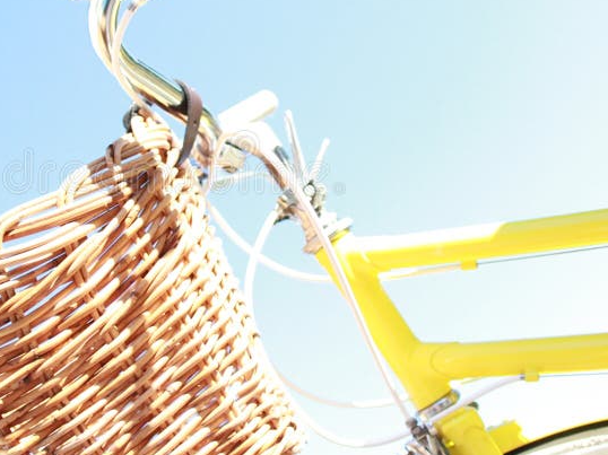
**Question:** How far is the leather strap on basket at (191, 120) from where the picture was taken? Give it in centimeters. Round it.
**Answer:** 66

